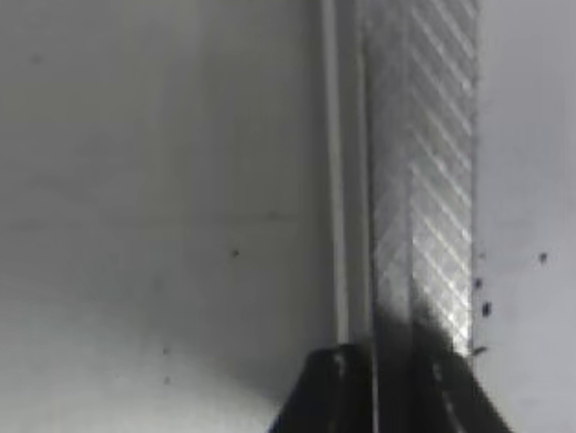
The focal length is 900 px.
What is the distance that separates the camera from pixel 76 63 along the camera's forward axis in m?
0.103

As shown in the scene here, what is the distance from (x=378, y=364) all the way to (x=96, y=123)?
4.6cm

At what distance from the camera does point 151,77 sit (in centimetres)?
10.6

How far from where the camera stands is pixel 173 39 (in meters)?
0.105

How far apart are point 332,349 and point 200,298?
1.8 centimetres

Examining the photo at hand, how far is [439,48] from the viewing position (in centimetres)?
10.7

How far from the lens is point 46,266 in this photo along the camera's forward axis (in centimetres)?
11.1

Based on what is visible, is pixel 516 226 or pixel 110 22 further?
pixel 516 226

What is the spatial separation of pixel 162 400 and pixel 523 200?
5.6 centimetres

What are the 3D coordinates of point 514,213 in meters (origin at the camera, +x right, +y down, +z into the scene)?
(0.032, 0.000, 0.124)

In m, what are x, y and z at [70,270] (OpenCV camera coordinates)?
(-0.026, 0.006, 0.112)

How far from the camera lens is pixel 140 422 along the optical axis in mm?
121

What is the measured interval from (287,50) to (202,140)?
0.049ft

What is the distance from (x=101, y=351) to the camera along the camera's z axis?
116 mm

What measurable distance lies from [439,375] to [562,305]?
0.034m

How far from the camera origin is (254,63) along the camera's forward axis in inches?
4.27

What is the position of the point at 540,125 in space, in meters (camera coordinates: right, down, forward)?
(0.034, -0.012, 0.120)

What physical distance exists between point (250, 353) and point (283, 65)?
3.9 centimetres

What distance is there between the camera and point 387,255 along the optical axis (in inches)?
4.46

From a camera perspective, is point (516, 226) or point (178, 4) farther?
point (516, 226)
